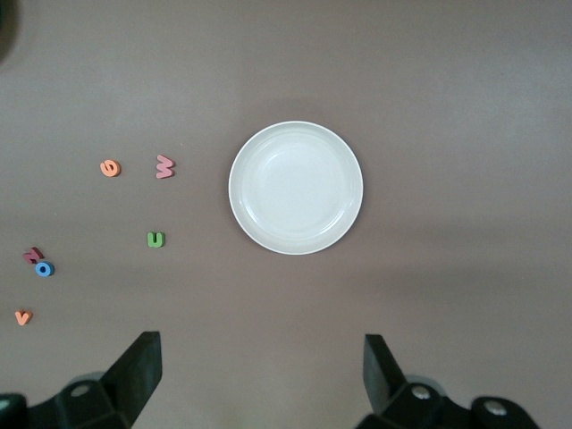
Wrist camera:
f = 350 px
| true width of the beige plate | 7.9 inches |
